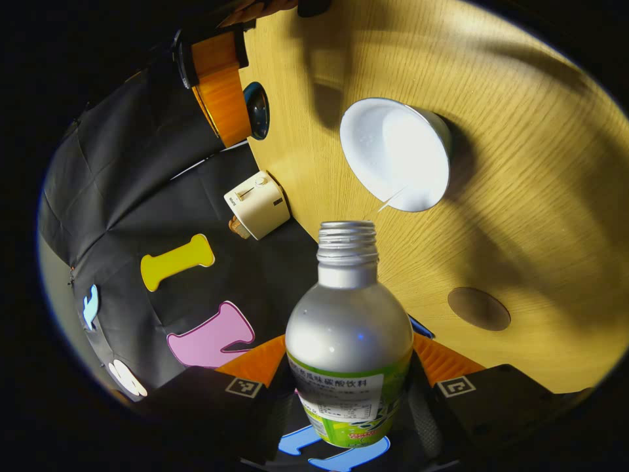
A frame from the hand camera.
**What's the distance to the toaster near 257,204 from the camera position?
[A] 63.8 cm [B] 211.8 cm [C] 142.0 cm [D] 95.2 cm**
[A] 63.8 cm

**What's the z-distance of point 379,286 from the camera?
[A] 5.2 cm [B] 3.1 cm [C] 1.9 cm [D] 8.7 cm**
[D] 8.7 cm

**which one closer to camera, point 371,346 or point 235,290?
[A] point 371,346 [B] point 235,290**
[A] point 371,346

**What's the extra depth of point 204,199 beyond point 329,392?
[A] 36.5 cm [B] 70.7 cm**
[B] 70.7 cm

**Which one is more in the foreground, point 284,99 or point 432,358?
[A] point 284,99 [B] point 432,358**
[B] point 432,358

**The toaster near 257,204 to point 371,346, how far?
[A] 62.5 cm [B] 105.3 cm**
[A] 62.5 cm

